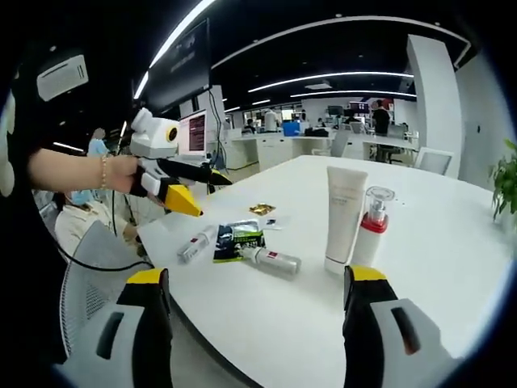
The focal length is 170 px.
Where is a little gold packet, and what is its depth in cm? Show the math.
Pixel: (261, 209)
Edge pixels: (249, 209), (275, 209)
Apparent size = 275 − 249 = 26 px
True size ≈ 8.4 cm
Depth = focal length × true size ÷ apparent size = 170 × 8.4 ÷ 26 = 54.9 cm
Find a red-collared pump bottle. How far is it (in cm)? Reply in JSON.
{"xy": [370, 229], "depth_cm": 18.3}
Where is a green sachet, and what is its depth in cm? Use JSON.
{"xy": [239, 239], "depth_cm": 40.1}
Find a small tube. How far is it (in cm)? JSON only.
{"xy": [271, 259], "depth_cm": 29.5}
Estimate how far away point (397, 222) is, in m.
0.344
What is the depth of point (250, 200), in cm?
61.3
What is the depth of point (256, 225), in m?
0.454
